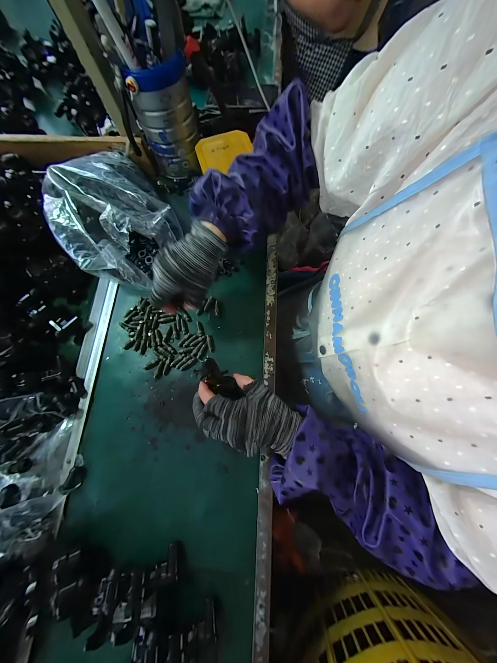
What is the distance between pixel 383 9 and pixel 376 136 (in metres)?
0.904

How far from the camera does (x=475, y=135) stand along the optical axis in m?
0.143

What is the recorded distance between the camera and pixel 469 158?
145 mm

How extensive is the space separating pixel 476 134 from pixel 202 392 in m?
0.316

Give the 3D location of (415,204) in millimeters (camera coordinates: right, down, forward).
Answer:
(142, -108, 179)

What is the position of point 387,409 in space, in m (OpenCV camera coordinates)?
(0.136, 0.076, 0.206)

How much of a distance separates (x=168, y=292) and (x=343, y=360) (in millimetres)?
228

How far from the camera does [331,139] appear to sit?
0.716 ft

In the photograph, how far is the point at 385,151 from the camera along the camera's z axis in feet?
0.601

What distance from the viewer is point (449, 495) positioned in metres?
0.191

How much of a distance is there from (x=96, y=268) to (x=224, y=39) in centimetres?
65.2

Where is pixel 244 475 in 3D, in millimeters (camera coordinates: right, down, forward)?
(-6, 208, 305)

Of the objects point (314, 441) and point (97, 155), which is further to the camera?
point (97, 155)

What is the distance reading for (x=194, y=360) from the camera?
34.4 cm

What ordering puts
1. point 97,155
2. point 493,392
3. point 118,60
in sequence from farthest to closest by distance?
point 97,155, point 118,60, point 493,392

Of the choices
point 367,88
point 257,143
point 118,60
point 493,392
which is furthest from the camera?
point 118,60

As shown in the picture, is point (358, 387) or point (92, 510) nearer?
point (358, 387)

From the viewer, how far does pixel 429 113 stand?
15.1 centimetres

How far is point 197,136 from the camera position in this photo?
39.4 centimetres

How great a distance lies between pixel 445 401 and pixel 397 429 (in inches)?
2.21

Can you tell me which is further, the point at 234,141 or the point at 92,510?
the point at 234,141

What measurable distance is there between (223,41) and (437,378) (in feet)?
2.688

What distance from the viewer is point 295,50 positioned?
0.636 metres
